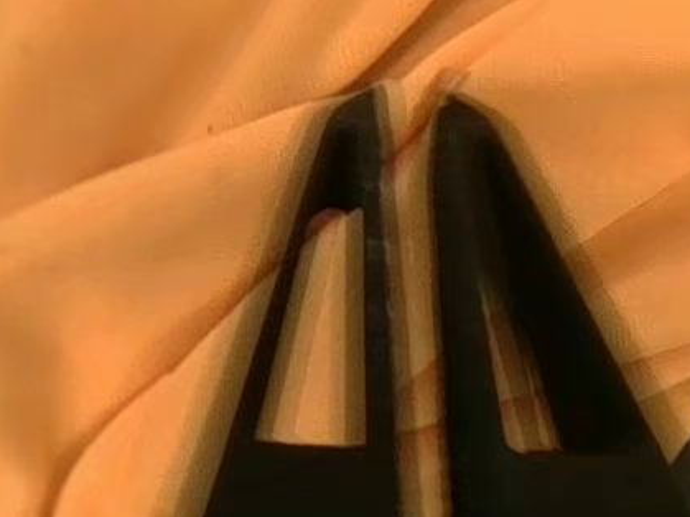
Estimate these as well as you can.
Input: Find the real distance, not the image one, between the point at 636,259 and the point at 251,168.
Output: Looks like 5.1 centimeters.
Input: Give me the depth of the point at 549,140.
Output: About 13.4 centimeters.
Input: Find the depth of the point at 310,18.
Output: Somewhere near 13.6 centimeters.
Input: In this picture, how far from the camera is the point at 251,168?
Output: It's roughly 13.5 centimeters from the lens.
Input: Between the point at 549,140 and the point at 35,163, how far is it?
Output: They're about 6.9 centimeters apart.
